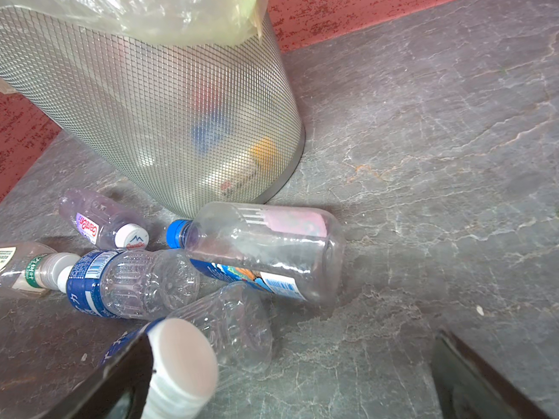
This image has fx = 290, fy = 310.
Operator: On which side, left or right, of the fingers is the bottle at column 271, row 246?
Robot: left
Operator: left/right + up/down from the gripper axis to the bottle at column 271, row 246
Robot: left: 1.0 cm, down: 5.3 cm
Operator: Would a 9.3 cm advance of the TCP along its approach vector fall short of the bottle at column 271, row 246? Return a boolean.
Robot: true
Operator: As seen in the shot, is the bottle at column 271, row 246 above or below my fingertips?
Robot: above
